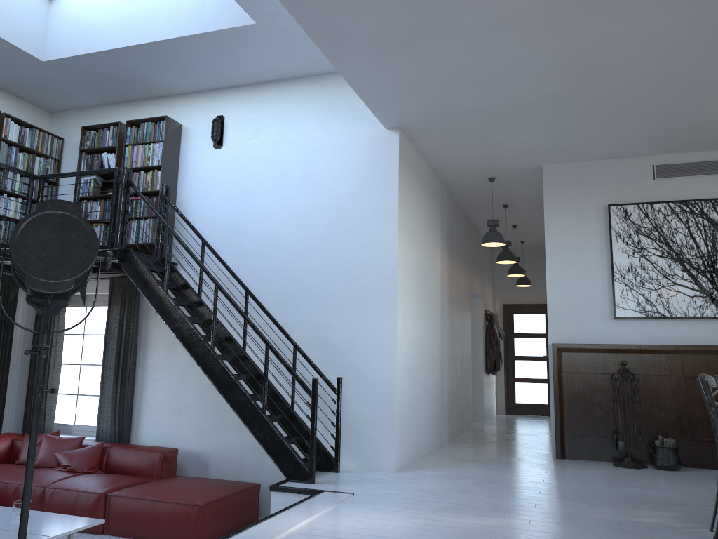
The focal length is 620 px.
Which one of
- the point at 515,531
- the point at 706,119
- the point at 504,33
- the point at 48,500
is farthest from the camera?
the point at 706,119

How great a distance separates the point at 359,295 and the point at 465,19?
2.83 m

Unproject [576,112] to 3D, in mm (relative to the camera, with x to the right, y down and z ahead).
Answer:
(2034, -1231, 5805)

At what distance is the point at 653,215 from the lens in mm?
6794

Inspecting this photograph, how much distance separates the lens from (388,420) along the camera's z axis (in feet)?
18.9

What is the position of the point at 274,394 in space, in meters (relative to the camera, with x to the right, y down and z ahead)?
(-0.80, 1.41, 5.88)

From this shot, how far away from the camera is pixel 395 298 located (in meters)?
5.96

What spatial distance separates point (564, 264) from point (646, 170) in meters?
1.37

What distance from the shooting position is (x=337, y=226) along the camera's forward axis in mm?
6303

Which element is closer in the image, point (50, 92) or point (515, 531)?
point (515, 531)

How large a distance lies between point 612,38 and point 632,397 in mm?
3861

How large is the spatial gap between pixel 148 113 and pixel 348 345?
3751 mm

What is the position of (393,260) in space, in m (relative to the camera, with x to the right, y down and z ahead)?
(0.34, 0.15, 6.04)

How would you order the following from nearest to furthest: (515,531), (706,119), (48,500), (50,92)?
1. (515,531)
2. (48,500)
3. (706,119)
4. (50,92)

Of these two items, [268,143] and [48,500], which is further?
[268,143]

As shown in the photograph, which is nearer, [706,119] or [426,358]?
[706,119]

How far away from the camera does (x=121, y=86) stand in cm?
710

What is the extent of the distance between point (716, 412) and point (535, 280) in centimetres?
943

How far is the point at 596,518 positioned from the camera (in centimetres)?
408

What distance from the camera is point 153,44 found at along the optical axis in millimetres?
6127

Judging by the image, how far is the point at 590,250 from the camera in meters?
6.98

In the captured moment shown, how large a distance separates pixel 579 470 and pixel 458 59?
13.1 ft

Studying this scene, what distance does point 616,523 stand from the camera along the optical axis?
398 cm
